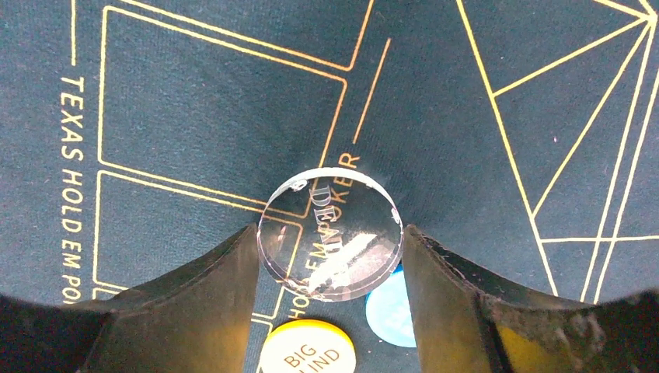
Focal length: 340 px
**Question:** Which is farther away in this picture, the point at (278, 354) or the point at (488, 308)?
(A) the point at (488, 308)
(B) the point at (278, 354)
**Answer:** B

**Question:** Which is farther away in this picture, the point at (186, 46) or the point at (615, 164)?
(A) the point at (186, 46)
(B) the point at (615, 164)
**Answer:** B

**Question:** Depth reading at the point at (576, 67)?
(A) 0.13 m
(B) 0.18 m
**Answer:** A

**Question:** Can you tell how far the point at (184, 65) is from the camera?
(A) 0.20 m
(B) 0.04 m
(C) 0.12 m
(D) 0.07 m
**Answer:** C

**Question:** What's the distance to the point at (249, 270) from the camera position?
(A) 0.12 m
(B) 0.22 m
(C) 0.72 m
(D) 0.40 m
**Answer:** A

**Question:** I need the actual distance from the point at (615, 164) to the point at (488, 308), not the on-screen one.
(A) 0.26 m
(B) 0.12 m
**Answer:** B

